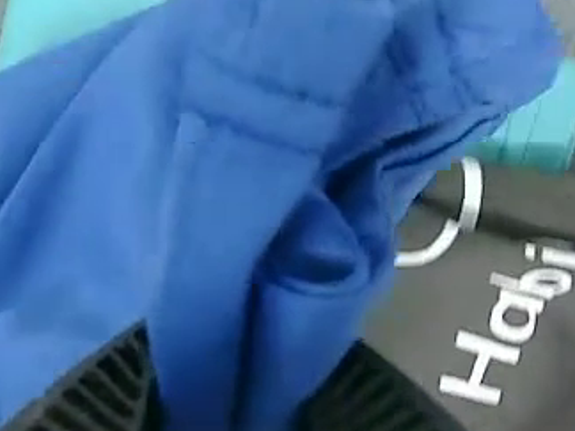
What distance separates the surface at (x=327, y=362) from the surface at (x=414, y=286)? I need it in millimeters. Number only. 174
Tell me if the surface at (x=531, y=169) is beyond 100 mm from the camera. Reply YES or NO. YES
Are the camera and the surface at (x=378, y=383) separated by more than 180 mm? Reply YES or NO. NO
Does the gap between the lens and the surface at (x=414, y=286) exceed 600 mm? Reply YES or NO. NO
